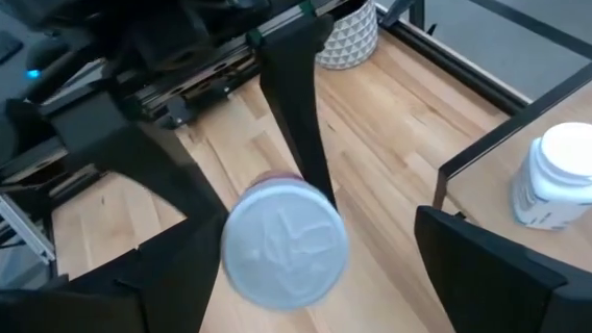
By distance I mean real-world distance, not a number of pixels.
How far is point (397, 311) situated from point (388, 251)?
0.237 feet

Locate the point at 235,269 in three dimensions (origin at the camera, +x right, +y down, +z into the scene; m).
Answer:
(-0.018, 0.030, 0.099)

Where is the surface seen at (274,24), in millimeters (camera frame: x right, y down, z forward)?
(-8, -53, 124)

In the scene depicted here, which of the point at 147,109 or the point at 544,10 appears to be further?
the point at 544,10

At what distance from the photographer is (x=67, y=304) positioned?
42 mm

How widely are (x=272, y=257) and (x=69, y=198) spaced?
2.291 feet

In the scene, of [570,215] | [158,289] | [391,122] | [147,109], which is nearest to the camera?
[158,289]

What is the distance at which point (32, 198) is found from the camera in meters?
0.611

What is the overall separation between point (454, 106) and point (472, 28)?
1.483 metres

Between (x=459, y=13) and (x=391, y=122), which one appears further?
(x=459, y=13)

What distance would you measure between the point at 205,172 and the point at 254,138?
103 millimetres

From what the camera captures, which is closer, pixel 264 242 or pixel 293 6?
pixel 264 242

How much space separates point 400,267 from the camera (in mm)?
424

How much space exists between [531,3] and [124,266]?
2.185 meters

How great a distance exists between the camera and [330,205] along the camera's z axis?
10.1cm

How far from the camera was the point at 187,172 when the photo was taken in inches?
4.94

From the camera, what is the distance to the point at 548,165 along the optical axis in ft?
0.724

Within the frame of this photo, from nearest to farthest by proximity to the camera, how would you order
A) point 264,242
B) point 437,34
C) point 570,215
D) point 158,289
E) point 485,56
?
point 158,289 < point 264,242 < point 570,215 < point 485,56 < point 437,34

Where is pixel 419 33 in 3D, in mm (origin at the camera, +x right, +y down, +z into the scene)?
(216, -232, 585)

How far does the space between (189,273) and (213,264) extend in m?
0.016

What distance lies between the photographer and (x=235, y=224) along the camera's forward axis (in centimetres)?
9.8

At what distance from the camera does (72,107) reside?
10.9 centimetres

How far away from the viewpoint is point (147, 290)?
0.060 metres
